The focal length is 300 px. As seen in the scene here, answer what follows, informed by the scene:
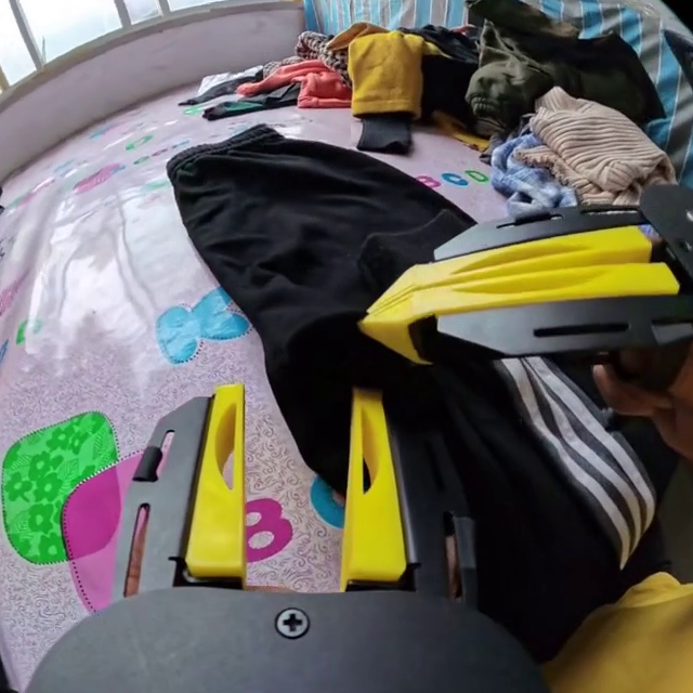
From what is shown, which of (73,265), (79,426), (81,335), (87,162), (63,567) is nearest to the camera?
(63,567)

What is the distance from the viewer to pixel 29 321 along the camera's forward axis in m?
0.230

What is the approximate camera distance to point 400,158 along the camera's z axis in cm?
43.4

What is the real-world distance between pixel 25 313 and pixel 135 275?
175 millimetres

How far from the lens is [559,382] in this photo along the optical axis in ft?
0.624

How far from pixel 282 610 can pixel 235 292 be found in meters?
0.232

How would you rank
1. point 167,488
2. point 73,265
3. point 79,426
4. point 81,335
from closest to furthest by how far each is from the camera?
point 167,488 < point 79,426 < point 81,335 < point 73,265

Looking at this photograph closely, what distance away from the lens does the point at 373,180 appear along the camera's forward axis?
333mm

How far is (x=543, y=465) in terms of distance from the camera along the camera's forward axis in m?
0.154

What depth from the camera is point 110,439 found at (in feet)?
0.547

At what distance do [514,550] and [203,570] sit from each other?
165 mm

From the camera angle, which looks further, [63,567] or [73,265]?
[73,265]

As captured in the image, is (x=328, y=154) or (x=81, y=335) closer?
(x=81, y=335)

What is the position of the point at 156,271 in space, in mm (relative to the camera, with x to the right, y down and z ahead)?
(-190, -84, 269)

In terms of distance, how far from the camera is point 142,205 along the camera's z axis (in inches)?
14.10

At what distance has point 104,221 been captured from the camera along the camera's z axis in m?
0.342

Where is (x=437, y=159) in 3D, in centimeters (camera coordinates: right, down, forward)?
(15.7, -30.3, 44.6)

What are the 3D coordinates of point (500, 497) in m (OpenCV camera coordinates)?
(0.090, 0.079, 0.146)

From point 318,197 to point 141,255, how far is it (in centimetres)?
20.8

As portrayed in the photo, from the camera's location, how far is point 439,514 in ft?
0.239

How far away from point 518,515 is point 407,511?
11.6 centimetres

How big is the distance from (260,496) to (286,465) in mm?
25
